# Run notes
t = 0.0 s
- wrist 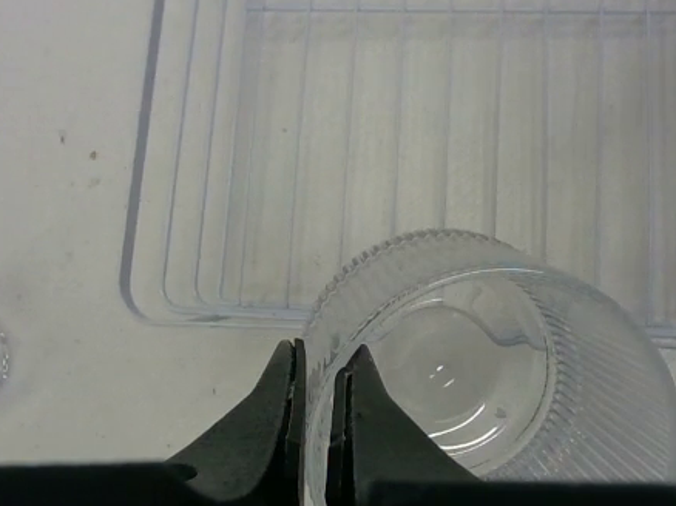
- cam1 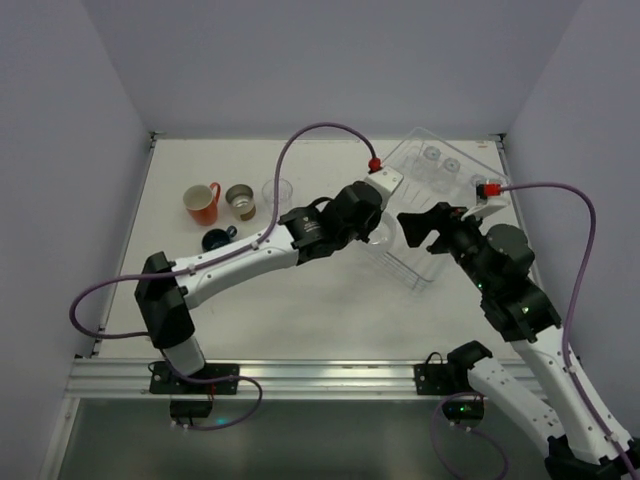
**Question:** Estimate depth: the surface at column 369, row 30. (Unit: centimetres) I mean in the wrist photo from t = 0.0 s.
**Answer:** 40.7

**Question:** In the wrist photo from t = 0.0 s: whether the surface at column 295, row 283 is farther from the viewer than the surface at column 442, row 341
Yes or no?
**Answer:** yes

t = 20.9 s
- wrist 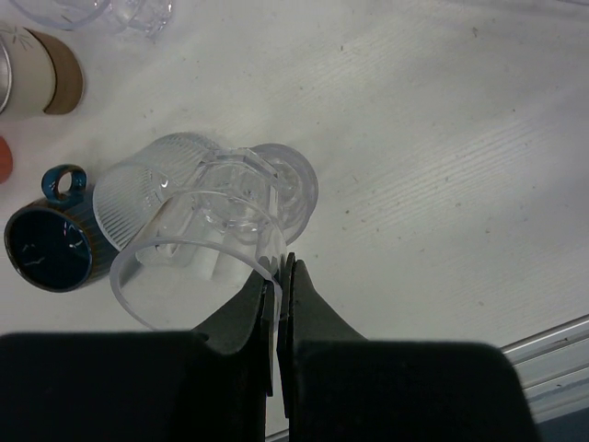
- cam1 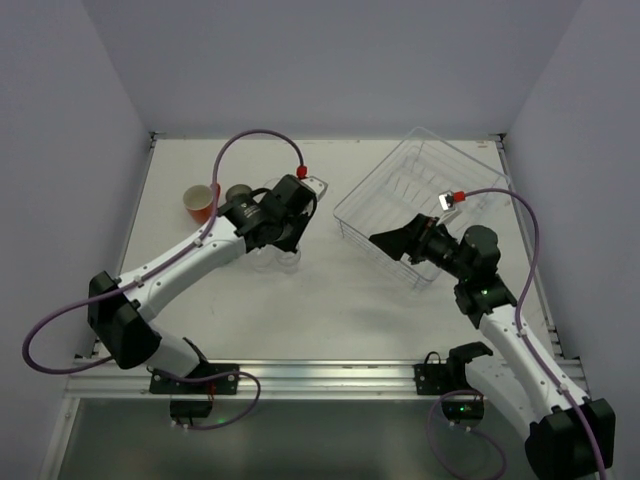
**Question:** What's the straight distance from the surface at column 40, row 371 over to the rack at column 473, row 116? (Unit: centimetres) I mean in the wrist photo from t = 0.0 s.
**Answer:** 32.6

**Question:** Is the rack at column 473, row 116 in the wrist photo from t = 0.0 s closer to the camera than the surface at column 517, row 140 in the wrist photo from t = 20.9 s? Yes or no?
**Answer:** no

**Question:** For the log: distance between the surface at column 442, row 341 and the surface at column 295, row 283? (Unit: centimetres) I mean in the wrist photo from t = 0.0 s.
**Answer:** 20.6

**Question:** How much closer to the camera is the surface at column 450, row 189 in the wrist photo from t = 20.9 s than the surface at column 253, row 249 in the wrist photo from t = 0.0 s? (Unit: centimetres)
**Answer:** 8.3

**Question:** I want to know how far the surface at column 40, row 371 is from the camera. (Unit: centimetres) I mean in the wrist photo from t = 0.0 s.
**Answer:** 39.5

